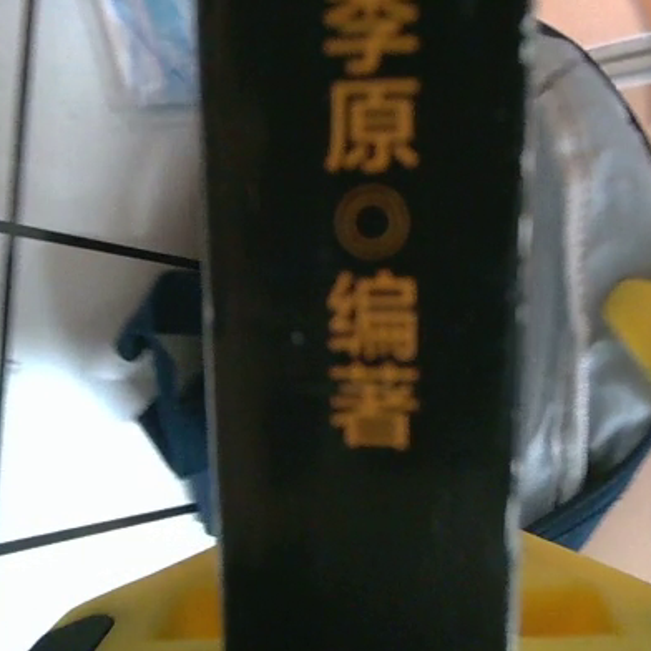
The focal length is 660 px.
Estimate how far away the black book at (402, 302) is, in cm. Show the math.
Actual size ≈ 2.3 cm
Edges: (208, 302), (515, 302)
Size in the image = 515 - 208 = 307 px
Distance from the camera = focal length * actual size / size in the image = 660 * 2.3 / 307 = 4.9 cm
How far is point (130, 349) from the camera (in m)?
0.24
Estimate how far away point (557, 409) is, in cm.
23.0
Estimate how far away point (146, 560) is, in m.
0.25
